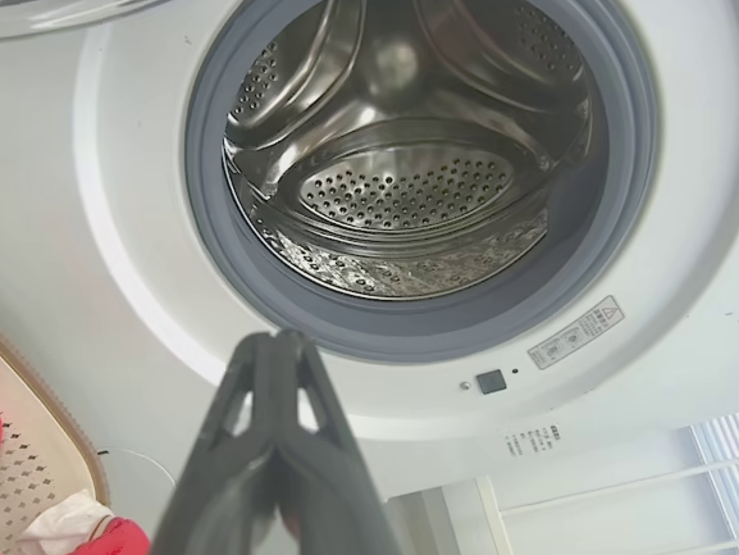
**Question:** How far is the surface at column 137, row 355 from me, looking through this camera?
**Answer:** The surface at column 137, row 355 sits about 22 inches away.

**Question:** Is the surface at column 492, row 296 farther from the camera than the surface at column 737, row 191, or is it the other way around?
**Answer:** Farther: the surface at column 492, row 296

**Question:** What distance is the surface at column 402, row 355 from the camera at?
**Answer:** The camera is 22 inches from the surface at column 402, row 355.

**Question:** Along the viewing direction, how far away is the surface at column 669, row 37?
**Answer:** The camera is 17 inches from the surface at column 669, row 37.

**Question:** the depth at the surface at column 641, row 177?
**Answer:** About 19 inches from the camera.

